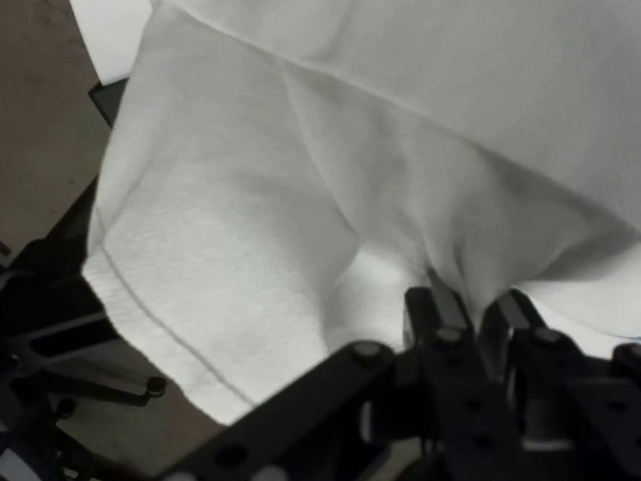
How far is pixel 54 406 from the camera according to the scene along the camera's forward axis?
78.15 inches

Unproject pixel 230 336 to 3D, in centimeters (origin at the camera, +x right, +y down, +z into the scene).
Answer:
(-2.7, 2.8, 17.1)

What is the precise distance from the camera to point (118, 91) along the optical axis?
42.8 centimetres

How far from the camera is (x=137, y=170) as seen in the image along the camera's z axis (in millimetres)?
182

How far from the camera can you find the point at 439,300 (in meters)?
0.151

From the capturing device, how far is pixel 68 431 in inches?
87.99

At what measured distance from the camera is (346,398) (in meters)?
0.104

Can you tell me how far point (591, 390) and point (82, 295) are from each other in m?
0.193

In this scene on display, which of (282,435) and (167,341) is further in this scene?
(167,341)

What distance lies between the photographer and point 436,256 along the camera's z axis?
15.8 centimetres

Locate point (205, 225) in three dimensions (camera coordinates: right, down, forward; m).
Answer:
(-0.034, -0.004, 0.173)

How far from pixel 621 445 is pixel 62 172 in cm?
154.4

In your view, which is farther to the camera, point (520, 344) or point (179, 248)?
point (179, 248)

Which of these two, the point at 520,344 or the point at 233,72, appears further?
the point at 233,72

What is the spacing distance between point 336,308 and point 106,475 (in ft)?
8.355

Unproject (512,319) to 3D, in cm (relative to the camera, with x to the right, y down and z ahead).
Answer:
(4.8, 1.9, 13.8)

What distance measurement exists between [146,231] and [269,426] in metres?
0.093

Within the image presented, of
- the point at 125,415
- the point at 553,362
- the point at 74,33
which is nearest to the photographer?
the point at 553,362

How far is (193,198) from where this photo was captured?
17.5cm

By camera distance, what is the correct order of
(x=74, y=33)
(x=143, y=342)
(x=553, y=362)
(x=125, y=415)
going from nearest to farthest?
(x=553, y=362)
(x=143, y=342)
(x=74, y=33)
(x=125, y=415)

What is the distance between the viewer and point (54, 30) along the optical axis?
1.223m

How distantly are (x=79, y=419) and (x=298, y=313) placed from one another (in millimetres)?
2288

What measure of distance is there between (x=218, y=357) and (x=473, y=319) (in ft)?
0.248
